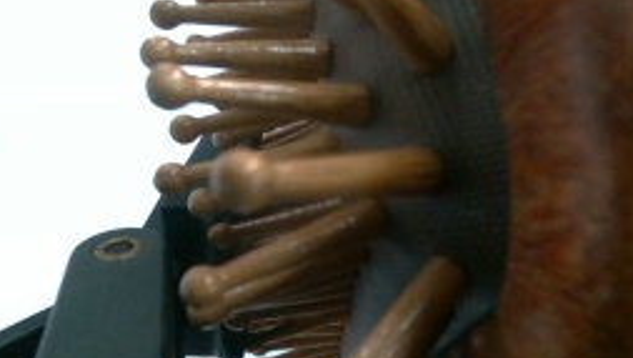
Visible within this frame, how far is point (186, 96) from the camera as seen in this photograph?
72mm

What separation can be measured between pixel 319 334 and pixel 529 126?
0.217 feet

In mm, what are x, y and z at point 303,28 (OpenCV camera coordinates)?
(-2, -26, 95)

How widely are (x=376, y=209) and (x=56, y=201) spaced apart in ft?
0.672

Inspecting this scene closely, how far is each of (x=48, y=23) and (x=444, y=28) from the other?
0.976 ft

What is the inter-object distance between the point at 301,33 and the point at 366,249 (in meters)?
0.040

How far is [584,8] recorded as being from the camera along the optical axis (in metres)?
0.044

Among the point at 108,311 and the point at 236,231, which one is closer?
the point at 108,311

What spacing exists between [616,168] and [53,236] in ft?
0.759

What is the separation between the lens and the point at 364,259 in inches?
3.25

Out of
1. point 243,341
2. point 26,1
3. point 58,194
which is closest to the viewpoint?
point 243,341

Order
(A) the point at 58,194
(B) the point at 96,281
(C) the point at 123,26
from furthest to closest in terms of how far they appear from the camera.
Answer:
(C) the point at 123,26 → (A) the point at 58,194 → (B) the point at 96,281

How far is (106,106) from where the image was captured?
294 millimetres

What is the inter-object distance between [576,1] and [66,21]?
323mm

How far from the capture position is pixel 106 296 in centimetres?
7.2

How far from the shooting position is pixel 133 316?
0.068m

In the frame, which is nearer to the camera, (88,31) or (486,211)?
(486,211)

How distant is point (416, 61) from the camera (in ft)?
0.213

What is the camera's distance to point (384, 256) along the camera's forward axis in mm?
79

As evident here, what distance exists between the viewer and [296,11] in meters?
0.094

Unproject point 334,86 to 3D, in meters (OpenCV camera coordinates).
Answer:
(0.003, -0.013, 0.077)

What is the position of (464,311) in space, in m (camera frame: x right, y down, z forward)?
(0.018, 0.016, 0.065)

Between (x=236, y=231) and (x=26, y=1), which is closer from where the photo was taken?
(x=236, y=231)
